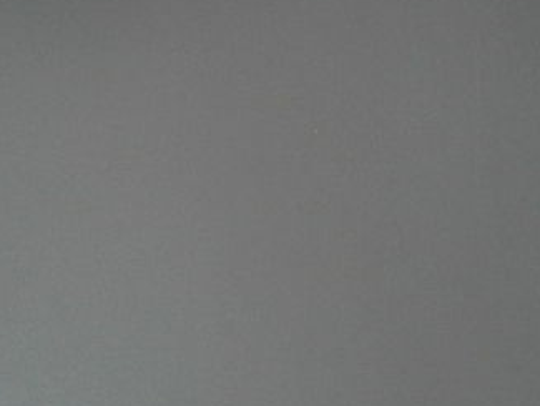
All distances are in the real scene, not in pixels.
point column 368, row 223 ↔ point column 324, row 210 distance ... 2 cm
point column 447, row 277 ↔ point column 279, row 12 distance ... 13 cm
point column 245, row 228 ↔ point column 427, row 373 distance ... 10 cm
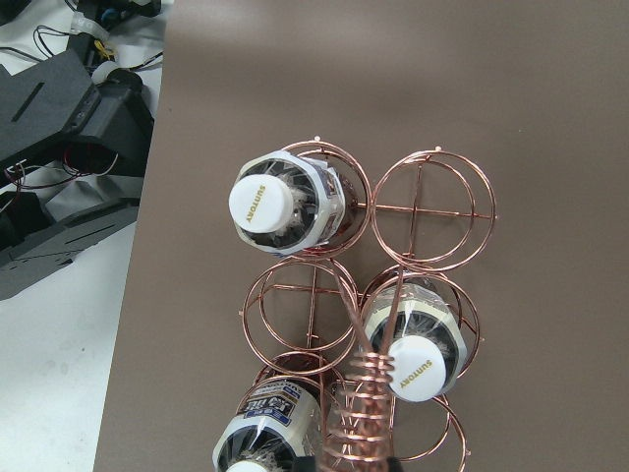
point column 99, row 331 ↔ point column 209, row 92 distance ... 33 cm
point column 154, row 435 ↔ point column 297, row 69 distance ... 39 cm
point column 480, row 200 ↔ point column 547, row 150 distance ... 8 cm
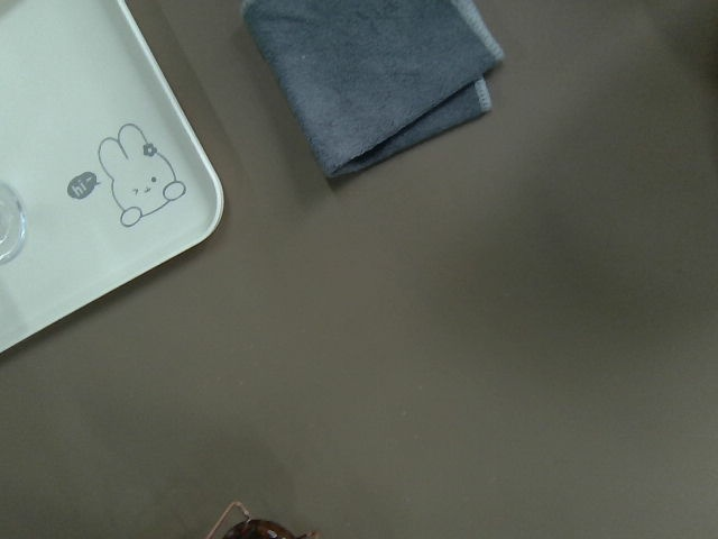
point column 203, row 118 ↔ point column 361, row 372 distance ... 21 cm
point column 45, row 175 ↔ point column 270, row 192 distance ... 18 cm
point column 432, row 74 ↔ point column 344, row 153 distance ... 7 cm
